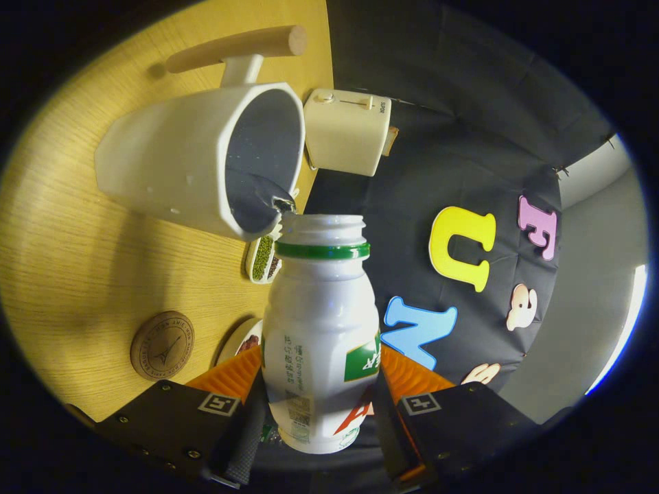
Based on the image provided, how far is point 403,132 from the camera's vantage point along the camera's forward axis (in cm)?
81.2

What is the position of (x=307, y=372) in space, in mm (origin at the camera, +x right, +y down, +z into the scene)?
(-9, 57, 76)

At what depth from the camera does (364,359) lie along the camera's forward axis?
0.083 meters

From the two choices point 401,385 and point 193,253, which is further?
point 193,253

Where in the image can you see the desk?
[71, 261]

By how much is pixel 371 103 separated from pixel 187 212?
0.411 m

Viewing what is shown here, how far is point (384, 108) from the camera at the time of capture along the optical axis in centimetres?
33.6

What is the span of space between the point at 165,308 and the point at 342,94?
47.7 cm

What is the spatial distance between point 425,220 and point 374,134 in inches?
20.08

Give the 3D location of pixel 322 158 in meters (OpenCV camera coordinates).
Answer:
(-0.015, -0.225, 0.465)

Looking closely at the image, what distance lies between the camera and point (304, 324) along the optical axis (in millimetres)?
78

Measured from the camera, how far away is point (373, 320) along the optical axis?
0.088 metres

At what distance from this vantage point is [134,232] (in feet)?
0.389

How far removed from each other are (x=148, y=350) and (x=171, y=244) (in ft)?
0.379

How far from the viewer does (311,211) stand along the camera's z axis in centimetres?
74.1

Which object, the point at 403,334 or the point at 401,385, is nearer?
the point at 401,385

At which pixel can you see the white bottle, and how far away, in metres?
(320, 329), 0.077 metres

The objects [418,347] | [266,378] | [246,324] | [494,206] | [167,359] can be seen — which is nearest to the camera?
[266,378]

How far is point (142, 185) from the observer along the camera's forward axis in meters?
0.067

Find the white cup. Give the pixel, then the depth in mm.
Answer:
(180, 161), 58 mm
